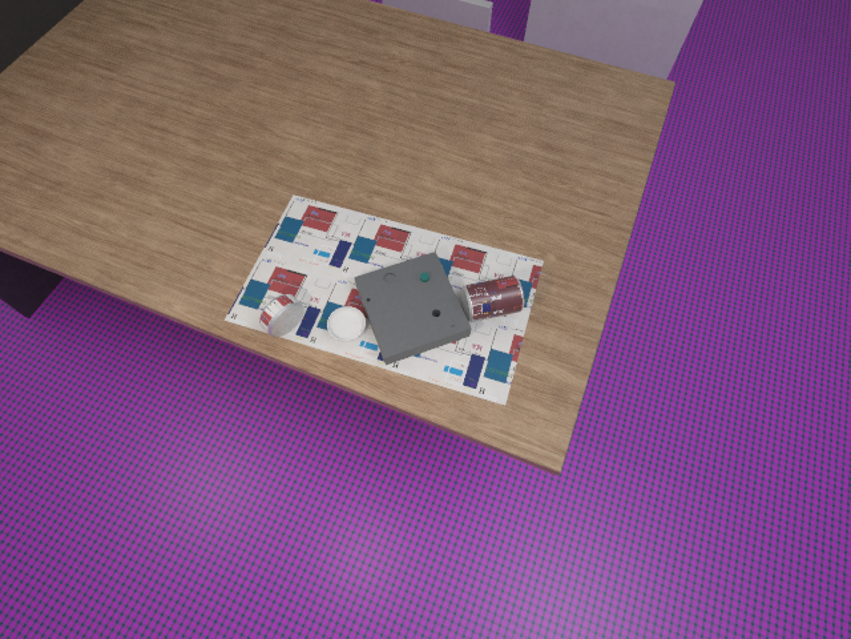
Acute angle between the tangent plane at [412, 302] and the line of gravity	90 deg
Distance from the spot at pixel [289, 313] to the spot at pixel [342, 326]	11 centimetres
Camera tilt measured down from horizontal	62 deg
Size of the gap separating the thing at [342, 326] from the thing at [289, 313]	5 centimetres
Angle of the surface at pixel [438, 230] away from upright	89 deg
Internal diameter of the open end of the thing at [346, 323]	7 centimetres
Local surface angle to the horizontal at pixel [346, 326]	0 deg
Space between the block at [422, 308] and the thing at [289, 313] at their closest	11 centimetres
